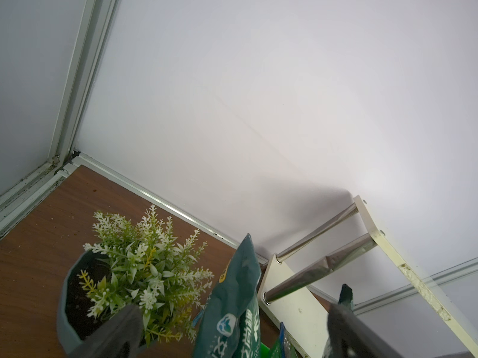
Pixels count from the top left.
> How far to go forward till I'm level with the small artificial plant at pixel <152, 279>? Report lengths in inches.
3.4
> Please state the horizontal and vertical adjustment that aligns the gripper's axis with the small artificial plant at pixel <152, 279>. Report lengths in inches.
3.3 to the left, 3.4 down
